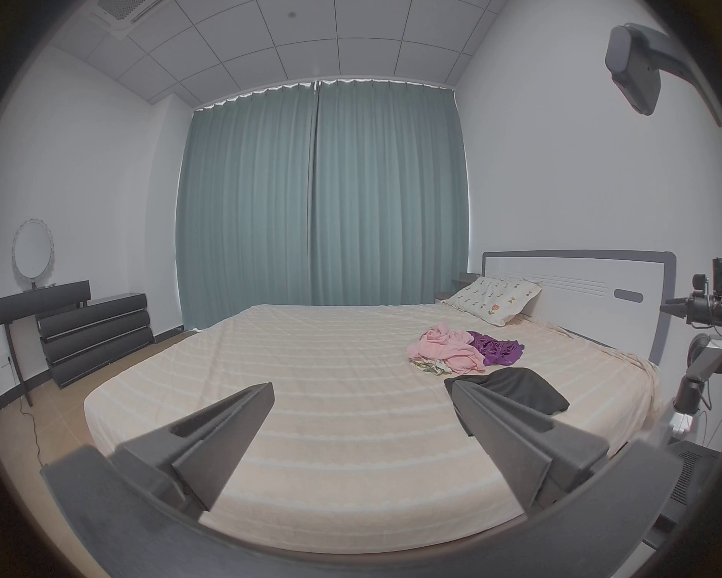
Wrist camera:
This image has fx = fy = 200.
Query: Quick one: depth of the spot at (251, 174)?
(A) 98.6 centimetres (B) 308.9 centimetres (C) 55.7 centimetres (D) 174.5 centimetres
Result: (D)
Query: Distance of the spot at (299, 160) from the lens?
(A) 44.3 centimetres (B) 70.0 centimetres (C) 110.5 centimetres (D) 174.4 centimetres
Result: (D)
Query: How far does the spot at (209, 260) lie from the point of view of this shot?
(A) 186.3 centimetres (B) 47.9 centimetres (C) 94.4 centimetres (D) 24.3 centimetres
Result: (A)
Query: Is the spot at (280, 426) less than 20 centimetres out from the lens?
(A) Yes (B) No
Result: (B)
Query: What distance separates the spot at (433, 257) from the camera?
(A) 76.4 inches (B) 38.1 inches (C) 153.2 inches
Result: (A)
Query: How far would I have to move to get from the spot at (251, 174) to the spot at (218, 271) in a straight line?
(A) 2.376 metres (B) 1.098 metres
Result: (B)
